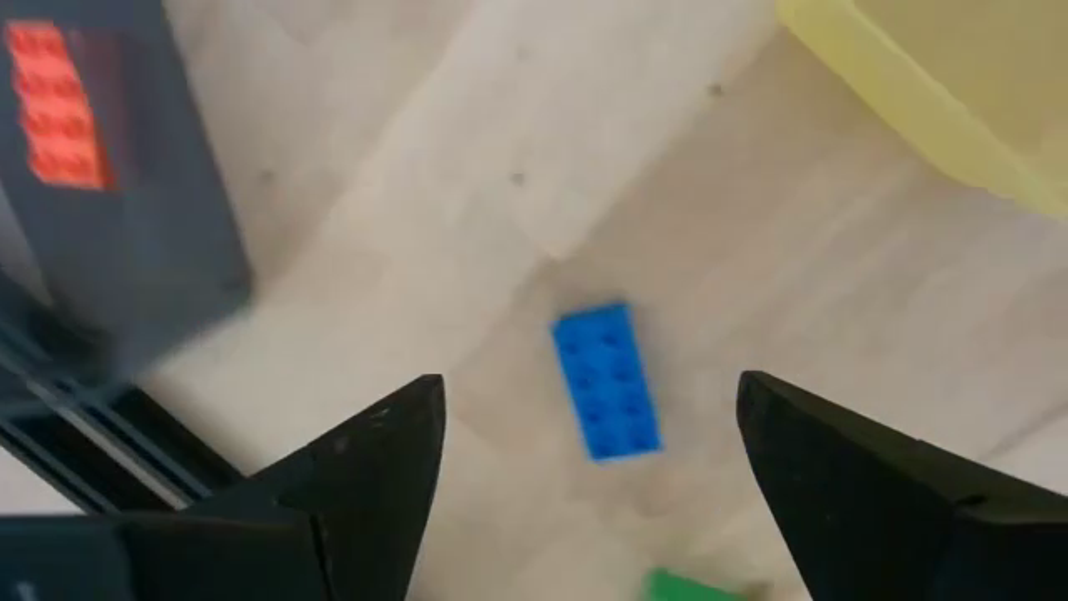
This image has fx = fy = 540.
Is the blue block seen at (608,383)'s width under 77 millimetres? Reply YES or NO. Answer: YES.
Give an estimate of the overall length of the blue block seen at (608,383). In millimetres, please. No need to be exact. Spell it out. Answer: Sixty-six millimetres.
